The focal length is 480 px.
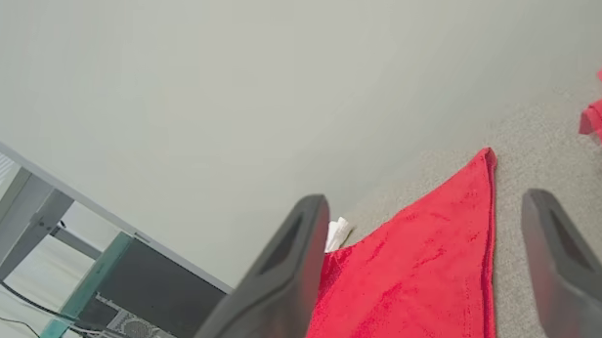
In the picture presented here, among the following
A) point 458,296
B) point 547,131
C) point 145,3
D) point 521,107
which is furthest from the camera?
point 145,3

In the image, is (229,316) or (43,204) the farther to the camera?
(43,204)

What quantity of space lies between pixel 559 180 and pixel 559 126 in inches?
2.18

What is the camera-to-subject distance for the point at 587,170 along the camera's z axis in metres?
0.248

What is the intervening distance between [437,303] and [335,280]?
6.14 inches

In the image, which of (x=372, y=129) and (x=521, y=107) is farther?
(x=372, y=129)

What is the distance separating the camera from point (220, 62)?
84.3 cm

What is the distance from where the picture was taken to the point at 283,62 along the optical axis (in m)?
0.814

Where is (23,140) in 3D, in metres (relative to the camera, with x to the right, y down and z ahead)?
(-0.505, -0.054, 1.034)

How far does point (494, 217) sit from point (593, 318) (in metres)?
0.240

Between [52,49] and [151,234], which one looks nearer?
[52,49]

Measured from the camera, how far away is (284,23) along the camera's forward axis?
0.780 meters

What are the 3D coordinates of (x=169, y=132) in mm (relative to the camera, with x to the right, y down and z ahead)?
(-231, -66, 949)

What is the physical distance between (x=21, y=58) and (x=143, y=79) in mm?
205

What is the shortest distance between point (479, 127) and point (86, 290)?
1.631 m

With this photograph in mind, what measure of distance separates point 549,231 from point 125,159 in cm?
99.5

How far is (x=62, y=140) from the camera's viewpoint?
1.014 metres

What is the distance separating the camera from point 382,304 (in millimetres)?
333

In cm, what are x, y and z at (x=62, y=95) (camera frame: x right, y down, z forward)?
(-40.8, -12.9, 95.6)

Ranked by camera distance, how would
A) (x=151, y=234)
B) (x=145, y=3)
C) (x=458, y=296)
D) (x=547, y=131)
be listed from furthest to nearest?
(x=151, y=234), (x=145, y=3), (x=547, y=131), (x=458, y=296)

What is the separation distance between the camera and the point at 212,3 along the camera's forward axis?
2.599ft

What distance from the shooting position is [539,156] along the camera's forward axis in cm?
29.5

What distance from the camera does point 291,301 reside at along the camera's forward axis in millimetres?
85
